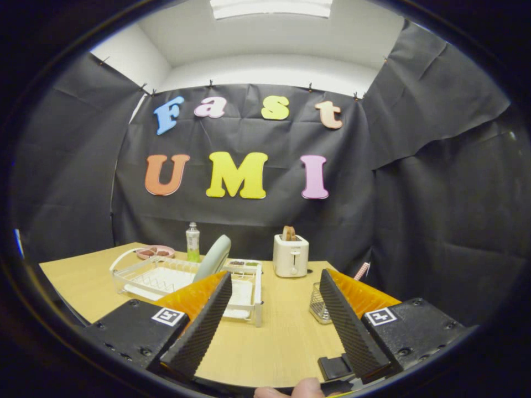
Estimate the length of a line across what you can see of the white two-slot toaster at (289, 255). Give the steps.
True span: about 13.2 cm
Edge pixels: (273, 255), (307, 257)
Span in pixels = sqrt((307 - 273)^2 + (257 - 255)^2) = 34 px
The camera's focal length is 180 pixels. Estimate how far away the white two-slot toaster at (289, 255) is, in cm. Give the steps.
Distance = focal length * true span / span in pixels = 180 * 13.2 / 34 = 69.9 cm
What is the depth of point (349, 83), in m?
1.163
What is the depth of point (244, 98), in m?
1.031
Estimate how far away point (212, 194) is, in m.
0.959
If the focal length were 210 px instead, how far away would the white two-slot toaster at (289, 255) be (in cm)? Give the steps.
Distance = focal length * true span / span in pixels = 210 * 13.2 / 34 = 81.5 cm
